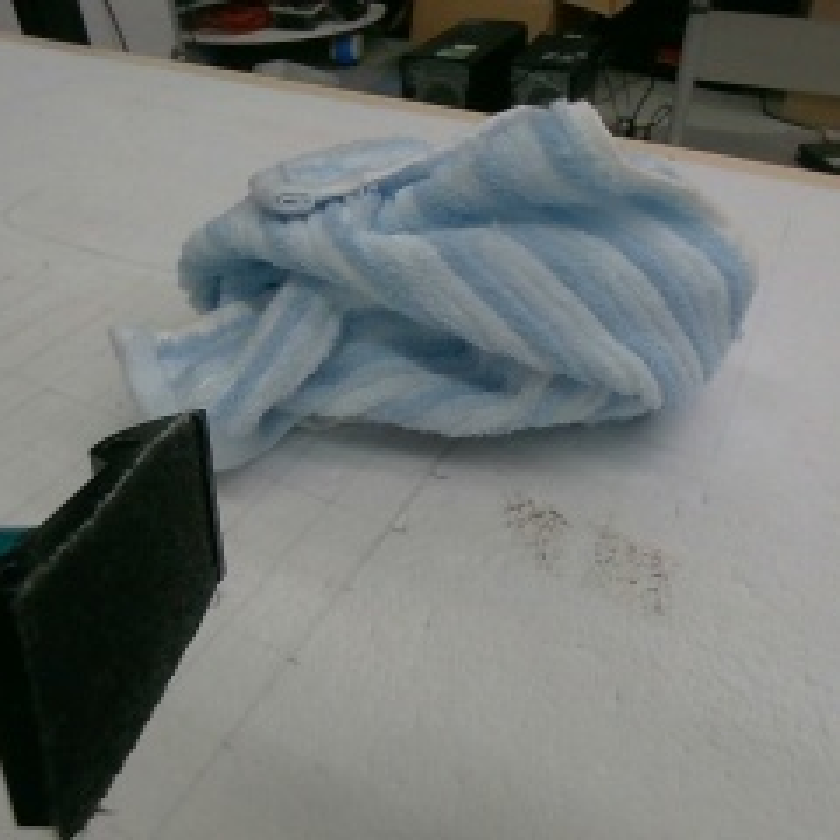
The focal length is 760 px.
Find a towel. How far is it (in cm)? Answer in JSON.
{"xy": [467, 288], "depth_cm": 20.5}
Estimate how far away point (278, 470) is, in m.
0.231
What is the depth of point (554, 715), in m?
0.171
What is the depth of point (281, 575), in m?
0.201
